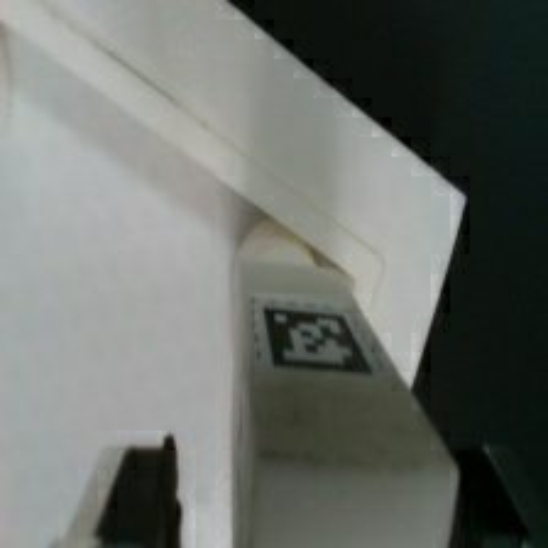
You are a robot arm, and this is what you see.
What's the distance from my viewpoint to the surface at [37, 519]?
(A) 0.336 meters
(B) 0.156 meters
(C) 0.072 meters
B

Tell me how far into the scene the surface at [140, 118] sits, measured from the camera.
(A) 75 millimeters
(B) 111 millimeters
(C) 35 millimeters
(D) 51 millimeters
B

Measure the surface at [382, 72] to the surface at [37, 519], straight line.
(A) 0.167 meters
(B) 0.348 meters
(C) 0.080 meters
A

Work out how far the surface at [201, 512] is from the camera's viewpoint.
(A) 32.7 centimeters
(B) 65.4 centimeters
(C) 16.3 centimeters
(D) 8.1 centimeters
C

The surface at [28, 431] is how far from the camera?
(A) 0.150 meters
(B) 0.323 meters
A

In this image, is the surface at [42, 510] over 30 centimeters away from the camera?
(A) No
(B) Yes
A

